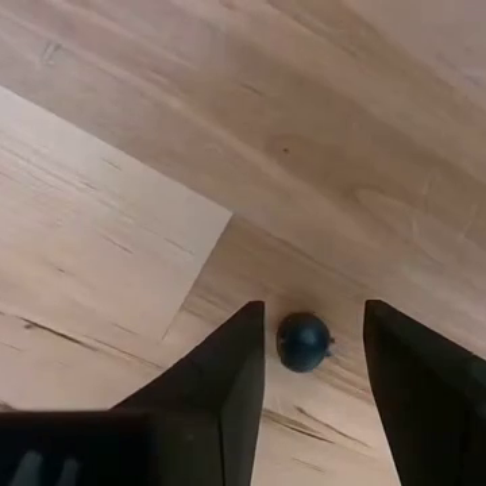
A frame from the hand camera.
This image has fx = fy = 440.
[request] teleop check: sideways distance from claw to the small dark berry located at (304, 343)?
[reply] Left: 0.004 m.
